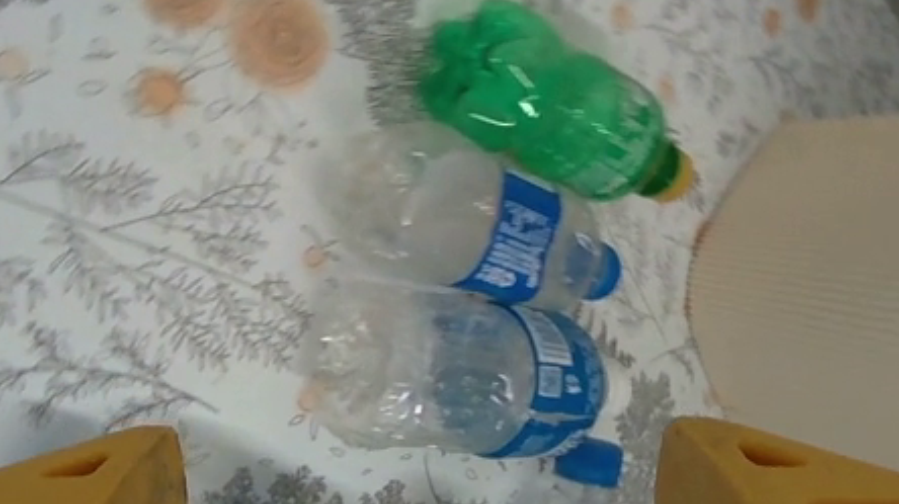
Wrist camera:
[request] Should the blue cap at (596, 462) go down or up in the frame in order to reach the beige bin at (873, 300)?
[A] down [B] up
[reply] [B]
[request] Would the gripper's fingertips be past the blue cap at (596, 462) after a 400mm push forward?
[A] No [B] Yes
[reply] [B]
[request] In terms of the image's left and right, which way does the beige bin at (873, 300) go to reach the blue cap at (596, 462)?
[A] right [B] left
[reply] [B]
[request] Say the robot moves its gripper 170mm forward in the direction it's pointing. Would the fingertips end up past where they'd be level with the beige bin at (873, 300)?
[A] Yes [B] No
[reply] [B]
